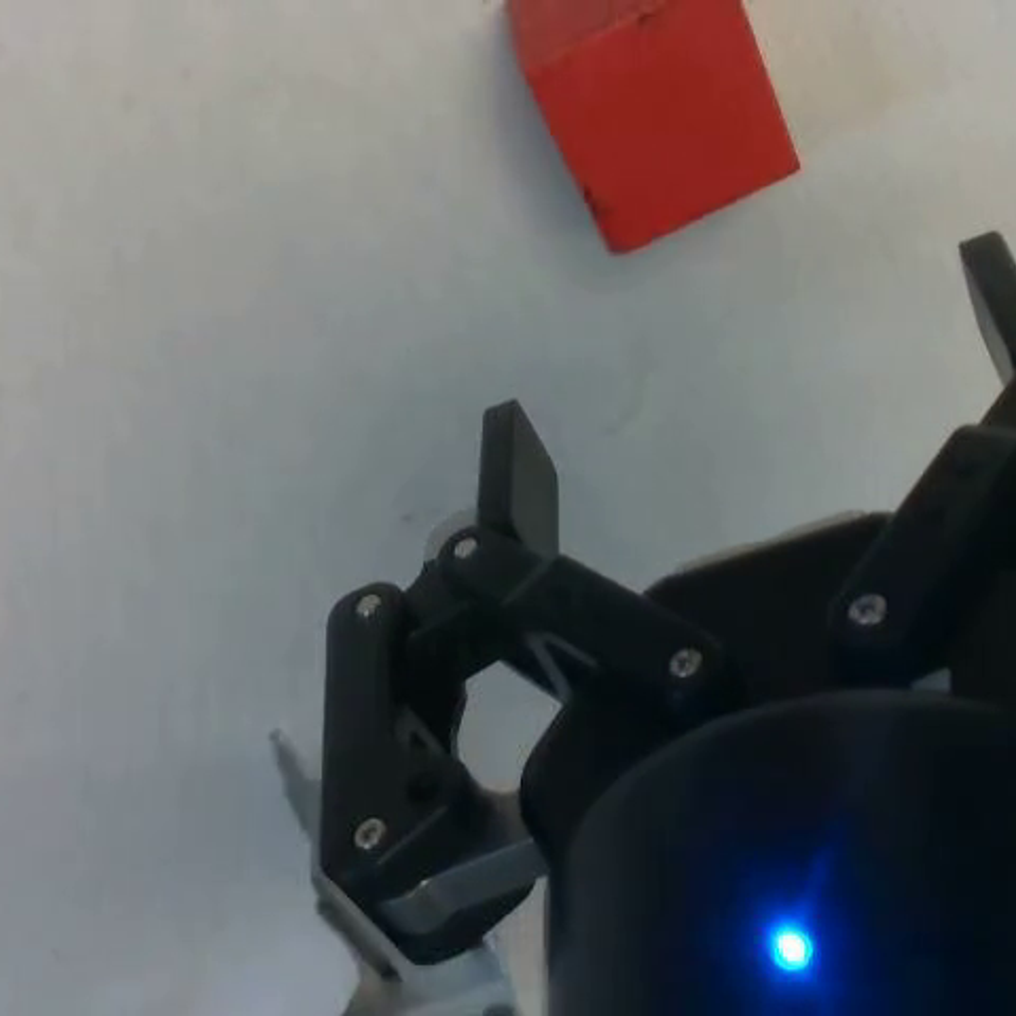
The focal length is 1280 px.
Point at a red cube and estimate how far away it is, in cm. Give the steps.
Position in the image: (648, 111)
Endpoints: (549, 133), (762, 55)
Apparent size = √((762 − 549)² + (133 − 55)²) = 227 px
True size ≈ 4.9 cm
Depth = focal length × true size ÷ apparent size = 1280 × 4.9 ÷ 227 = 27.6 cm
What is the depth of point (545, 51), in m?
0.28
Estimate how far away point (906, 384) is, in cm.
39.6
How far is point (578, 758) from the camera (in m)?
0.14
